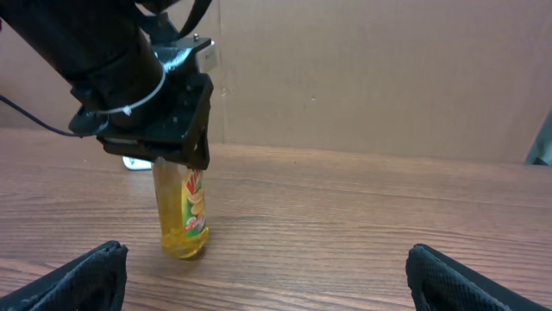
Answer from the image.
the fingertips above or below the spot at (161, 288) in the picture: above
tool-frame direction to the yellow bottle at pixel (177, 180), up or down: down
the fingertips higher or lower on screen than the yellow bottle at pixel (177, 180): lower
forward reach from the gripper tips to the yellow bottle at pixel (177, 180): 17 centimetres
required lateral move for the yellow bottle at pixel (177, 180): left
